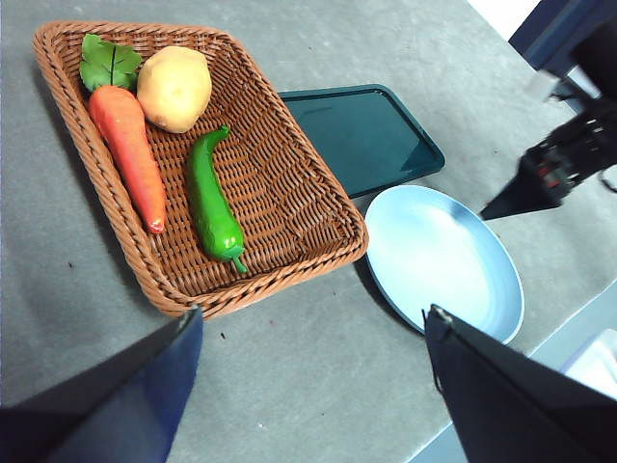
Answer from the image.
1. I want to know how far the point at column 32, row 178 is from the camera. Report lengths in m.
Around 0.349 metres.
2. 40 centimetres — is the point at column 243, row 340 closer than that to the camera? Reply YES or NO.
YES
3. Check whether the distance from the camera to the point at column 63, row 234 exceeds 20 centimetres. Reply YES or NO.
YES
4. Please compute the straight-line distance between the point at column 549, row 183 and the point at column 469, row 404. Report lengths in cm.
I'd say 35.7 centimetres.
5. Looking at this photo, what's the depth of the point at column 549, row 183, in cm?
Somewhere near 40.1 centimetres.
